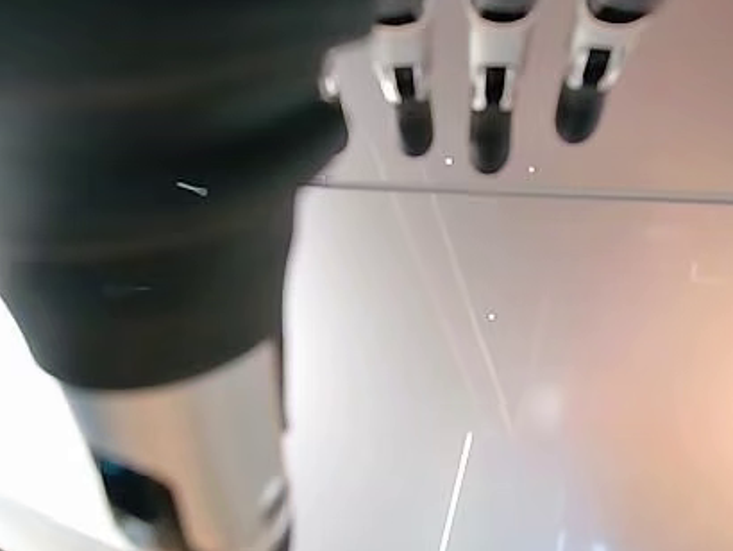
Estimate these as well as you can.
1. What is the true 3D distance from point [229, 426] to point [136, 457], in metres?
0.011
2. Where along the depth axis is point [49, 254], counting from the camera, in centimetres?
5.7
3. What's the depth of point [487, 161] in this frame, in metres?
0.200
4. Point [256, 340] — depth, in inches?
2.8
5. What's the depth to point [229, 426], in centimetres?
7.2
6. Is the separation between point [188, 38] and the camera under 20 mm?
nope
